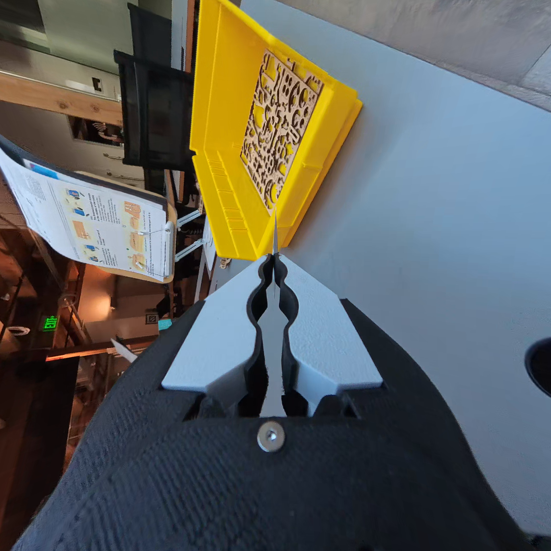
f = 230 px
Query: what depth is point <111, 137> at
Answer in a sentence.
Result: Its depth is about 3880 mm.
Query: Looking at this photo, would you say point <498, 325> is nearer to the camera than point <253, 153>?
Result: yes
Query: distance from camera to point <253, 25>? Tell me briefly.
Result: Around 175 mm.
